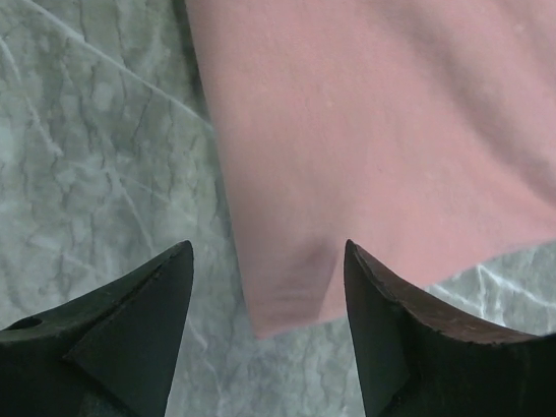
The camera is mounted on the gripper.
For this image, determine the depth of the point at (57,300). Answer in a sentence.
The point at (57,300) sits about 16.3 centimetres away.
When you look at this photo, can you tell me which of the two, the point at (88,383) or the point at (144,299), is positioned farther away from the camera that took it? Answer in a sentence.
The point at (144,299) is more distant.
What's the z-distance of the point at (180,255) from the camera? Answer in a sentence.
I'd say 13.3 centimetres.
